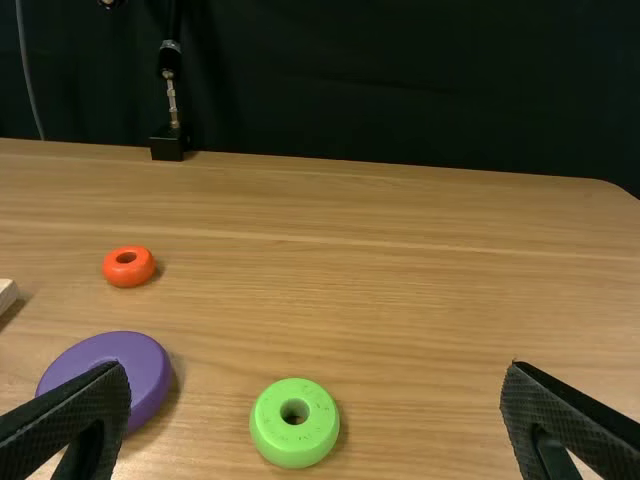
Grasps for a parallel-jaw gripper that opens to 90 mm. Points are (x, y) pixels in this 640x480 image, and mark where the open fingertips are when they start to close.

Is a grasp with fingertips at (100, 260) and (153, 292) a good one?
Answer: Yes

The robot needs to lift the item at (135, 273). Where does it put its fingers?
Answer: [[91, 282], [168, 264]]

